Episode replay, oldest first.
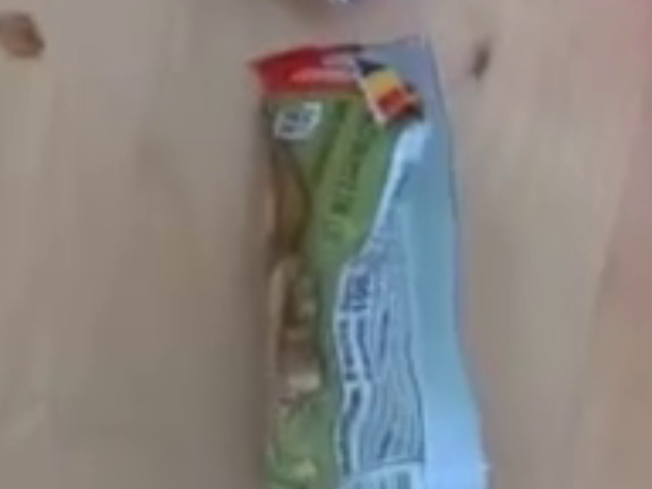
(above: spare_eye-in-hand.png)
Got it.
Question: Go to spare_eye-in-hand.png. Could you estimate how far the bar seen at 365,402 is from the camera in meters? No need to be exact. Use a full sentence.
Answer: The camera sees the bar seen at 365,402 at a depth of 0.18 meters.

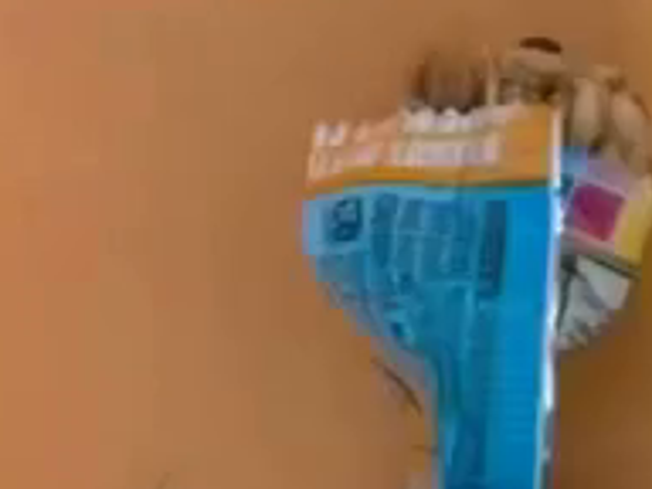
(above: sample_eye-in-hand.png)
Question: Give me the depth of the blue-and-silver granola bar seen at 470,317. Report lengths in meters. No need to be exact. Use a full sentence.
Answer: Measured from the camera, the blue-and-silver granola bar seen at 470,317 is 0.09 meters away.

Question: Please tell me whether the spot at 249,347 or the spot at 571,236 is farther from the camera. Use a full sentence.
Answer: Depth comparison of the spot at 249,347 and the spot at 571,236: the farther is the spot at 249,347.

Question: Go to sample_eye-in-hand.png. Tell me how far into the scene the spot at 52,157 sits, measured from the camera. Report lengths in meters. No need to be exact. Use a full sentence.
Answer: The spot at 52,157 is at a depth of 0.15 meters.

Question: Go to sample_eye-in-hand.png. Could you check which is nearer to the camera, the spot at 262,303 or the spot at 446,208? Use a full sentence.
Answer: The nearer to the camera, of the spot at 262,303 and the spot at 446,208, is the spot at 446,208.

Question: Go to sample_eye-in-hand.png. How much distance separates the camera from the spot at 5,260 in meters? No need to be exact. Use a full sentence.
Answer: The spot at 5,260 appears at a camera distance of 0.15 meters.

